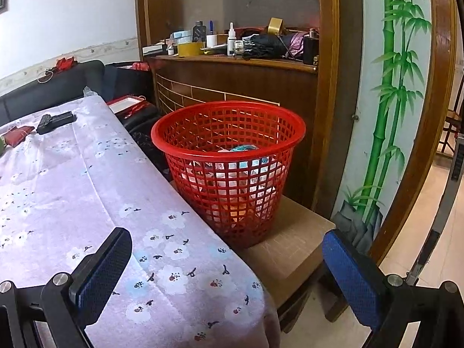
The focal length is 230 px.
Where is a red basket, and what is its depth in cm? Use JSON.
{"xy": [234, 189], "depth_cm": 26.5}
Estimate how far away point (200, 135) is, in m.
0.396
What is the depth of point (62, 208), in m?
0.216
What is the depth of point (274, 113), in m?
0.362
